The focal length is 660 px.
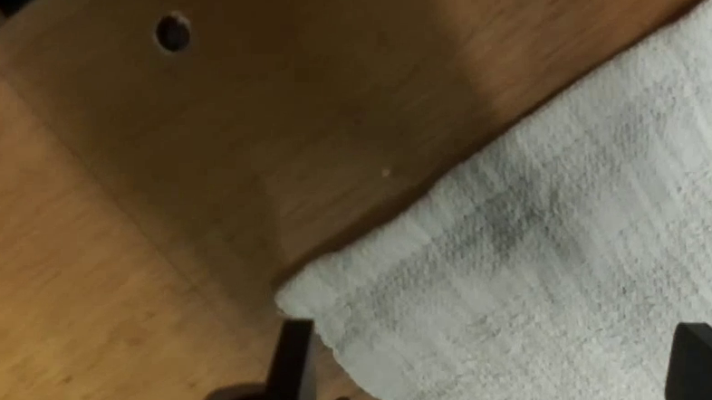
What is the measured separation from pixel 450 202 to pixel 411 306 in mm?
35

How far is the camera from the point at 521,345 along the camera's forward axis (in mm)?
210

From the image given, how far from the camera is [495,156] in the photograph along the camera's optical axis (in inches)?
7.59

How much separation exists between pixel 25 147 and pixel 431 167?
0.110 meters

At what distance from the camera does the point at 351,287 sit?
199mm

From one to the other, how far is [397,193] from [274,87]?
0.046 m

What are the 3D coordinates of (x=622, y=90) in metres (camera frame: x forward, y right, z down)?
(0.191, 0.076, -0.031)

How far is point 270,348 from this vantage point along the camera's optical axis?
20.3 centimetres

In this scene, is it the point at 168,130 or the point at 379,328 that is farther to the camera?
the point at 379,328

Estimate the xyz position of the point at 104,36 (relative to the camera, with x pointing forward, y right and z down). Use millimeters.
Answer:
(175, -64, -41)

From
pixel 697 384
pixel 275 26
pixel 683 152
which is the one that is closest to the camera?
pixel 697 384

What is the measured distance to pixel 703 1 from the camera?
18.9cm

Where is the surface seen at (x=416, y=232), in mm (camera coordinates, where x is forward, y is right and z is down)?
(196, 18, 10)

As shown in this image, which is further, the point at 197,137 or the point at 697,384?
the point at 197,137

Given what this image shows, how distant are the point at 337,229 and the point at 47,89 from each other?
0.280 feet

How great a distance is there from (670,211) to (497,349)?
6.8 centimetres

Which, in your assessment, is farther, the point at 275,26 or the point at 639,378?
the point at 639,378

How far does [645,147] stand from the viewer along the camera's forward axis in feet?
0.644

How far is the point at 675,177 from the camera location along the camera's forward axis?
0.201 meters

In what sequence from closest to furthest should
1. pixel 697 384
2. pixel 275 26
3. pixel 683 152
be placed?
pixel 697 384 < pixel 275 26 < pixel 683 152

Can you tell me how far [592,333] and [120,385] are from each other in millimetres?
150

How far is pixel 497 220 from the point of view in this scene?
19.8 centimetres

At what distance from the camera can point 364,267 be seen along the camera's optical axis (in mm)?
197
